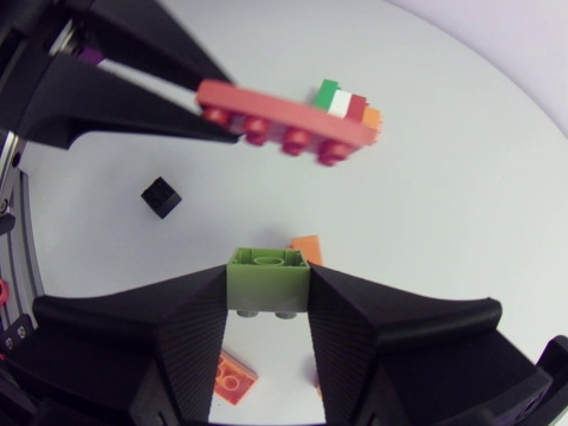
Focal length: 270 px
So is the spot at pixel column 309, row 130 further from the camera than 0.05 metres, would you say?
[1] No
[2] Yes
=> 2
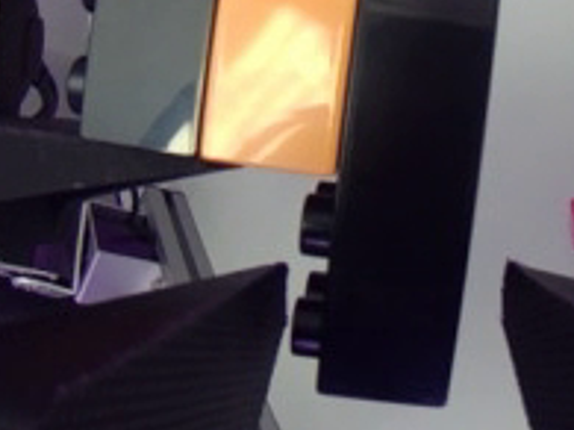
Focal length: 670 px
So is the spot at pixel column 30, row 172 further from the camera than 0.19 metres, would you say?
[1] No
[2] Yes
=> 1
